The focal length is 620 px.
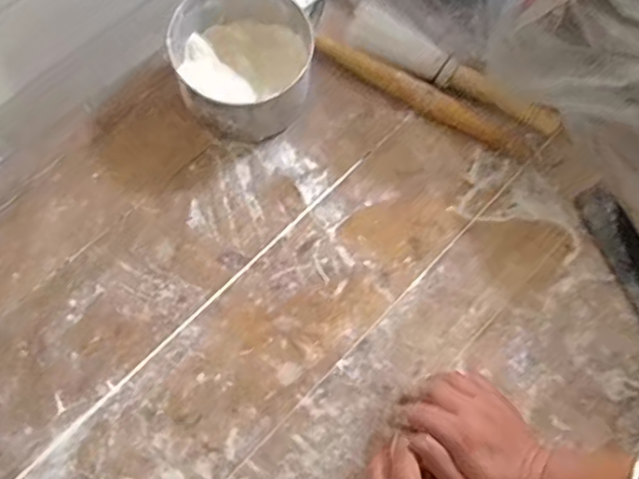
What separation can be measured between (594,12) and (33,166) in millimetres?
567

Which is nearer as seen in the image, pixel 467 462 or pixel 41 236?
pixel 467 462

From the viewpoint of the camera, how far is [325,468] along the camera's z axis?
571mm

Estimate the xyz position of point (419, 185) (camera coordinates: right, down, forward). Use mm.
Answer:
(107, -57, 663)

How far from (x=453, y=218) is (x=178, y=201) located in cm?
29.0

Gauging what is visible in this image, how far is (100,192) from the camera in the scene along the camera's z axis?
65.8cm

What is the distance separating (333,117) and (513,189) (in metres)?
0.210

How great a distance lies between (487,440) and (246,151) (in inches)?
15.19

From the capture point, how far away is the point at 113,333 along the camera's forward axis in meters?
0.611

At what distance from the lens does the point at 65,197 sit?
0.654 m

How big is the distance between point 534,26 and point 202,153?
1.178 ft

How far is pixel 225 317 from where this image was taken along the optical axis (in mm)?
615

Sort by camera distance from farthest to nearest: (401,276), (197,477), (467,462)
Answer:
1. (401,276)
2. (197,477)
3. (467,462)

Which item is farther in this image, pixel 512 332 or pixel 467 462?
pixel 512 332

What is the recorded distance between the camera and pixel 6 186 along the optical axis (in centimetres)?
65.1

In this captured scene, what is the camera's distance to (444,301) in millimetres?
627

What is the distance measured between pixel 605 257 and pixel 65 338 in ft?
1.802

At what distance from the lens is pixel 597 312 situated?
24.52 inches

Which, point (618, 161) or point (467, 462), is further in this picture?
point (618, 161)

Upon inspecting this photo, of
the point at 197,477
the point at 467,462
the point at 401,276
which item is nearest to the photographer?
the point at 467,462

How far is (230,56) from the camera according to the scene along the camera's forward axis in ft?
2.285

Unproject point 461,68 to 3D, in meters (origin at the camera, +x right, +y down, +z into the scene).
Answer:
(0.155, -0.186, 0.677)

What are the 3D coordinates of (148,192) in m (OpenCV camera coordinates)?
(-0.182, -0.050, 0.660)
